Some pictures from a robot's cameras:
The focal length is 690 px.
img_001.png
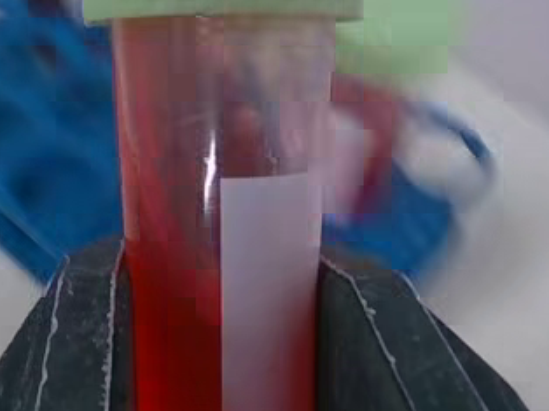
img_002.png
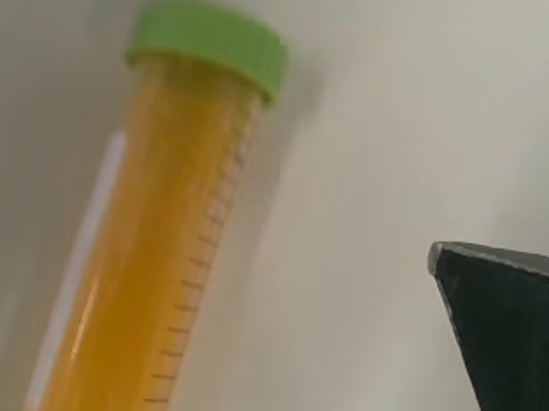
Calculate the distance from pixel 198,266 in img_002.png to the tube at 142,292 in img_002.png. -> As the crow flies, pixel 198,266 in img_002.png to the tube at 142,292 in img_002.png is 0.5 inches.
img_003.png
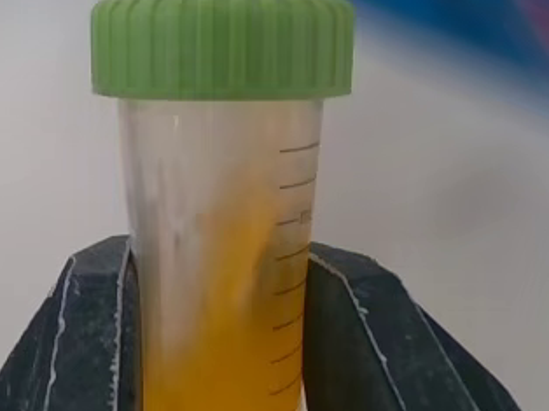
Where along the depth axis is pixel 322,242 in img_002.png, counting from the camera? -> Along the camera's viewing axis, pixel 322,242 in img_002.png is 6.5 inches out.
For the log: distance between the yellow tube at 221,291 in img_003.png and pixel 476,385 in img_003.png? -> The distance separating the yellow tube at 221,291 in img_003.png and pixel 476,385 in img_003.png is roughly 1.2 inches.
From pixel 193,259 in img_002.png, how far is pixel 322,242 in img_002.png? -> The Euclidean distance from pixel 193,259 in img_002.png to pixel 322,242 in img_002.png measures 1.4 inches.
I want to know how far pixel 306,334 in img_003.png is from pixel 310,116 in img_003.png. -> Measured point to point, pixel 306,334 in img_003.png and pixel 310,116 in img_003.png are 1.2 inches apart.
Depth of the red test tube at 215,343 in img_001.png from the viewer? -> The red test tube at 215,343 in img_001.png lies at roughly 3.2 inches from the camera.
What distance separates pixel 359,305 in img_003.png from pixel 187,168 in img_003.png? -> Straight-line distance, pixel 359,305 in img_003.png to pixel 187,168 in img_003.png: 1.0 inches.
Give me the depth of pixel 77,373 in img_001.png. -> The camera depth at pixel 77,373 in img_001.png is 2.5 inches.
